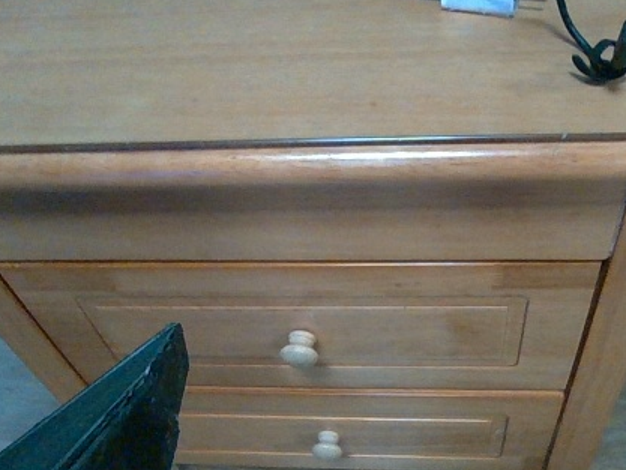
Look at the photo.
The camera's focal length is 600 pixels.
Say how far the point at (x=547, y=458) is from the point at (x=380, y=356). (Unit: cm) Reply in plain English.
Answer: A straight line from the point at (x=547, y=458) to the point at (x=380, y=356) would be 21.9 cm long.
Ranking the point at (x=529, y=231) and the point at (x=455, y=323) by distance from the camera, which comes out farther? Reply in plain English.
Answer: Comparing how far the point at (x=529, y=231) and the point at (x=455, y=323) are from the camera, the farther is the point at (x=455, y=323).
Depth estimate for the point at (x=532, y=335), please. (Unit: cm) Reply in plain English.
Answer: The z-distance from the camera to the point at (x=532, y=335) is 38.8 cm.
